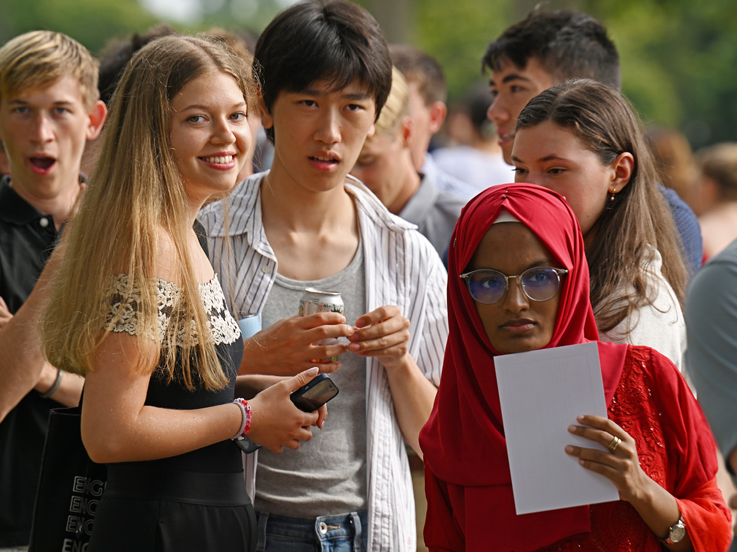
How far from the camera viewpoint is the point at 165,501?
4184mm

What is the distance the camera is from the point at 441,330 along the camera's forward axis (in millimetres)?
5568

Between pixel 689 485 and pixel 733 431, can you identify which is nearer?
pixel 733 431

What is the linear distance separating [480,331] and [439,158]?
42.6ft

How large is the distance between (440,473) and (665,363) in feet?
2.08

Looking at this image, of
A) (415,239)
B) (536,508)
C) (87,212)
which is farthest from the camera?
(415,239)

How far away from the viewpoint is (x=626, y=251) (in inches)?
187

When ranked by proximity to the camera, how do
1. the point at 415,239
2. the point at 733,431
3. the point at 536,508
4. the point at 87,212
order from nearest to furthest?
the point at 733,431 → the point at 536,508 → the point at 87,212 → the point at 415,239

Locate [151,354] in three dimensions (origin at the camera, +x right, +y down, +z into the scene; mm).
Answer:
(-532, 193, 4044)

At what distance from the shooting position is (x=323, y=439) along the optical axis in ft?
17.0

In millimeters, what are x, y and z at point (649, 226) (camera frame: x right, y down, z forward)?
(839, -148, 4939)

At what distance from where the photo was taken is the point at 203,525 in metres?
4.21

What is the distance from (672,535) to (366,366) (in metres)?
1.74

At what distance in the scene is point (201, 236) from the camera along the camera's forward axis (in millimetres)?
5157

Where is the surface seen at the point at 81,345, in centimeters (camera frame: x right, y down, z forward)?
(-70, 17, 403)

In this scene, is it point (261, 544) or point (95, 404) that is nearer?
point (95, 404)

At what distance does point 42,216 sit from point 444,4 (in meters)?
67.0

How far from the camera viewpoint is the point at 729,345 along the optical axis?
3049mm

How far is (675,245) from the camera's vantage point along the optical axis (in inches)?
208

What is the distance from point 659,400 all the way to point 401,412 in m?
1.40

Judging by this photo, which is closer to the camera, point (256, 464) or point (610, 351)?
point (610, 351)

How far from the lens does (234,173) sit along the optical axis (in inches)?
185

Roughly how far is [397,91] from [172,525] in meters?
4.77
